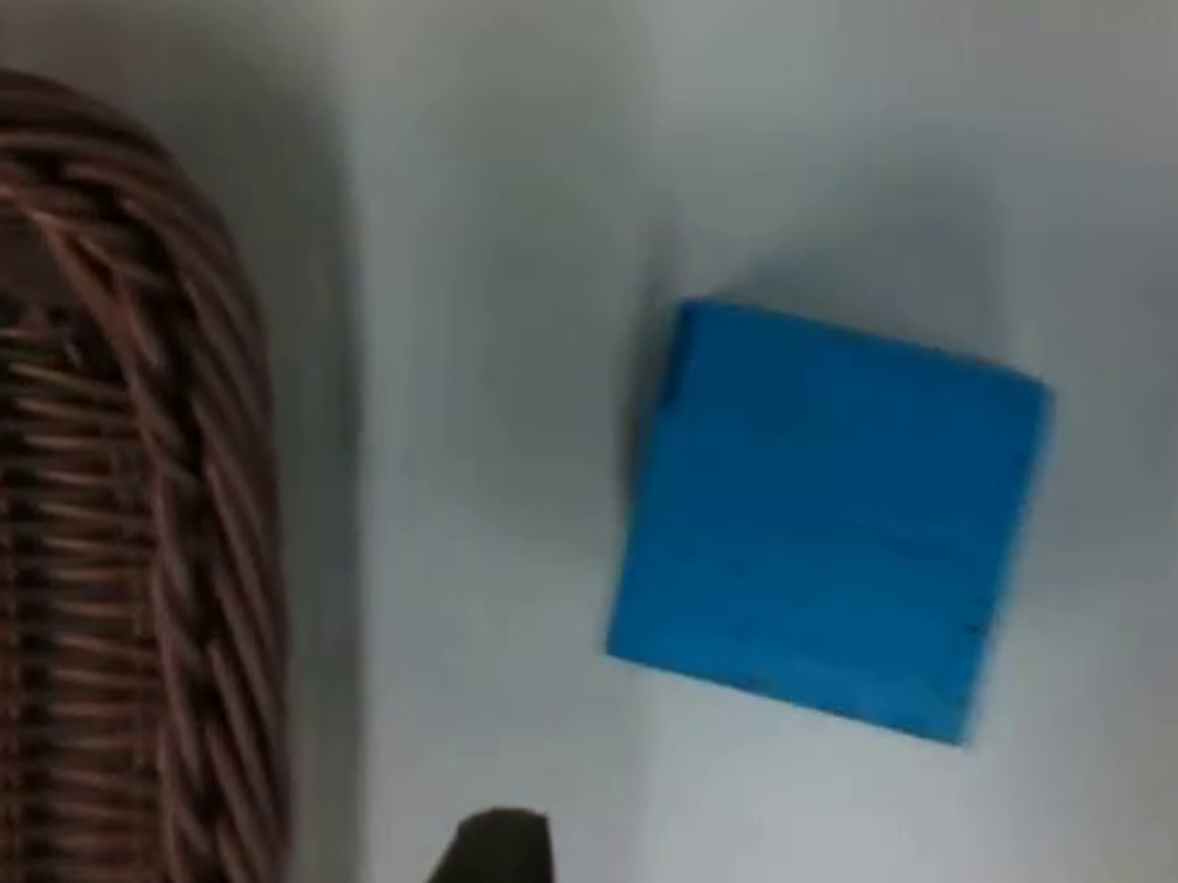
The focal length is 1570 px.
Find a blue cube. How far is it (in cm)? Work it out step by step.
Location: (832, 521)
Edges: (636, 466), (1009, 564)
Size in the image = sqrt((1009 - 636)**2 + (564 - 466)**2) = 386 px
Physical size ~ 5.1 cm
Depth = focal length * physical size / size in the image = 1570 * 5.1 / 386 = 20.7 cm
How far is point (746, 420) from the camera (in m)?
0.209
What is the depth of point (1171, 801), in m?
0.256
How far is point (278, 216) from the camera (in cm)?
26.5
